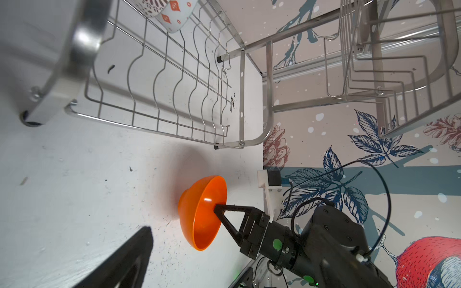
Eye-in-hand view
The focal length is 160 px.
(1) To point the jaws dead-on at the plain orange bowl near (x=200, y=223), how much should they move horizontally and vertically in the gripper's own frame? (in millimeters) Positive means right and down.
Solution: (-51, 175)
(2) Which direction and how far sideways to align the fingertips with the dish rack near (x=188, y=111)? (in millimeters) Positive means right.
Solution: -83
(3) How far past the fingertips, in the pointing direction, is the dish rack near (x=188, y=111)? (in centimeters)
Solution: 26.7
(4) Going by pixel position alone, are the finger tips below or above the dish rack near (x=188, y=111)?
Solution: below
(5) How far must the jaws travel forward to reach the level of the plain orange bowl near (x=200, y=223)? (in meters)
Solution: 0.143
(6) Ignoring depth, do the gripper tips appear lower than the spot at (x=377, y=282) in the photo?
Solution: no
